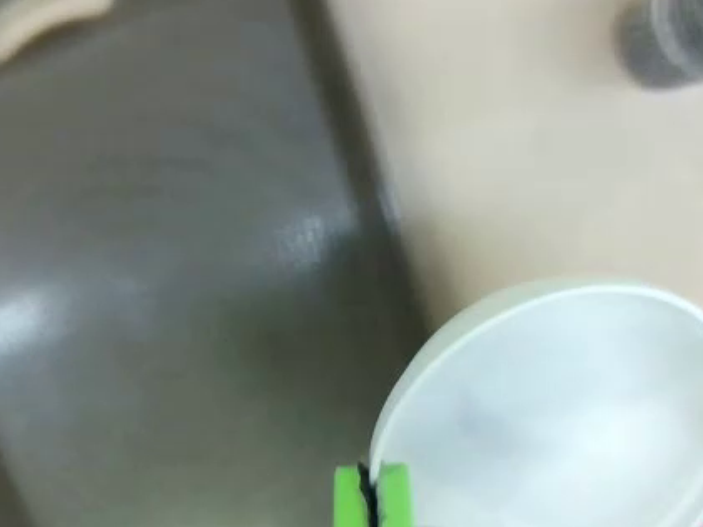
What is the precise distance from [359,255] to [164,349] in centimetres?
10.6

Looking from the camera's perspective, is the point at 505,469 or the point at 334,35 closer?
the point at 505,469

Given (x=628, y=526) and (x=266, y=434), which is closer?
(x=628, y=526)

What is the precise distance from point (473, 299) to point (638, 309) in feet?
0.503

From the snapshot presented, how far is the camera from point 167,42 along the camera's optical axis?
0.864ft

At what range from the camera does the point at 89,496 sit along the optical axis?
0.299 metres

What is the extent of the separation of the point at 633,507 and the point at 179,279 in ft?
0.715

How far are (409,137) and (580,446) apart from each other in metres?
0.171

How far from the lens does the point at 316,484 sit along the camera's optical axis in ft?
1.015

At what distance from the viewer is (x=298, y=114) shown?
277 millimetres

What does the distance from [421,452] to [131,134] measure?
196 millimetres

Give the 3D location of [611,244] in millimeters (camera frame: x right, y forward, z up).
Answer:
(142, 309, 11)

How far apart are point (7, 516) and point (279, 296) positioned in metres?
0.218

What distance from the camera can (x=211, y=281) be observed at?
0.928 feet

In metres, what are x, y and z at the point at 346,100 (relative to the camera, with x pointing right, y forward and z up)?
(-0.002, 0.279, 0.077)

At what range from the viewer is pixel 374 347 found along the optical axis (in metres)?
0.300

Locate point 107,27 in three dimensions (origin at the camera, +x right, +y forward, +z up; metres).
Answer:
(-0.116, 0.259, 0.114)

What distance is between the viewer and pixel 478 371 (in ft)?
0.531

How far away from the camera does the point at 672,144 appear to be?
304mm

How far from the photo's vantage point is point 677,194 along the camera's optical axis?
1.014 ft

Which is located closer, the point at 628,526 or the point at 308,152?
the point at 628,526
